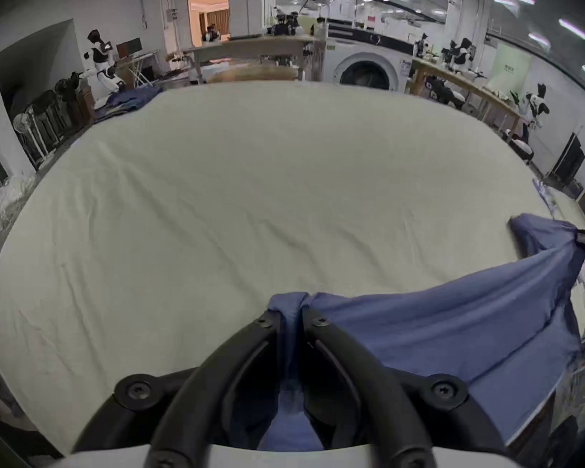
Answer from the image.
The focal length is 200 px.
how far is the spot at pixel <212, 105> from the spot at pixel <338, 144> in real life
Tell me briefly. Close to 0.391 meters.
I'd like the distance from the camera to the spot at pixel <168, 298>. Tell me briefly. Depth: 0.182 meters.
The spot at pixel <212, 105> — depth? Tell me briefly. It's 0.478 meters away.
Quick one: the spot at pixel <349, 264> or the spot at pixel <416, 211>, which is farther out from the camera? Tell me briefly. The spot at pixel <416, 211> is the more distant one.
camera to the spot at pixel <459, 202> distance pls
Tell me briefly. Estimated at 0.293 meters.
At what distance from the camera does the spot at pixel <338, 144> appear? Tell me briefly. It's about 0.362 meters away.
